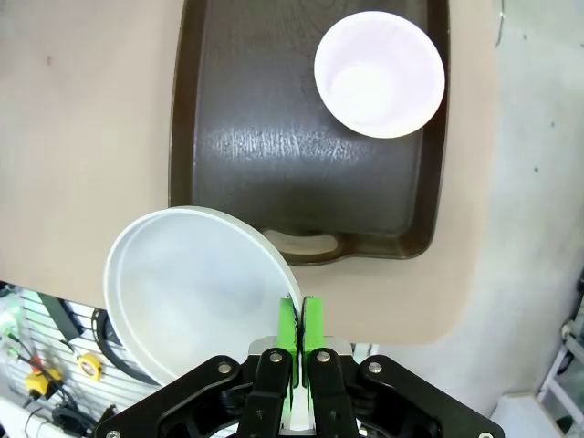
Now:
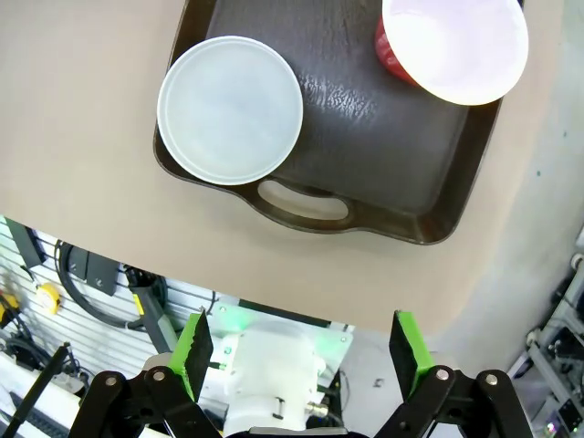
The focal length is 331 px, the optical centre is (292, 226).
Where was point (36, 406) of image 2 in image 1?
out of view
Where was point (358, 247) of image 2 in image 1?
[354, 273]
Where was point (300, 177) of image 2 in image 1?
[294, 223]
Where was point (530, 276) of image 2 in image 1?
[551, 270]
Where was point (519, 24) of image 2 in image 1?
[432, 55]
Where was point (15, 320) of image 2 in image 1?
[59, 392]
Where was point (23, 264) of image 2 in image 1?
[62, 338]
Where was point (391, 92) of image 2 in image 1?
[353, 137]
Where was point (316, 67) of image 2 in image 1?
[287, 131]
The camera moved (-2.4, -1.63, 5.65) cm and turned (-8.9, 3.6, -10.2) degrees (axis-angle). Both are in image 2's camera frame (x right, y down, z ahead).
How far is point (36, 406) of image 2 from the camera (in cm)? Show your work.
In image 1: out of view, so can't triangulate
Depth by eye ≈ 63.7 cm
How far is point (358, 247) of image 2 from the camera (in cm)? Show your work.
In image 1: (354, 273)
Lens distortion: small
Without the rotation = (354, 273) rotated by (8.9, -3.6, 10.2) degrees = (328, 229)
Disparity in x = 328 - 358 = -30 px
Pixels from centre = 328 - 292 = 36 px
Depth = (focal length · move right - pixels from centre · move ahead) / disparity = (331 · (-2.4) - 36 · 5.65) / (-30) = (-794.4 - 203.4) / (-30) = -997.8 / (-30) = 33.3 cm
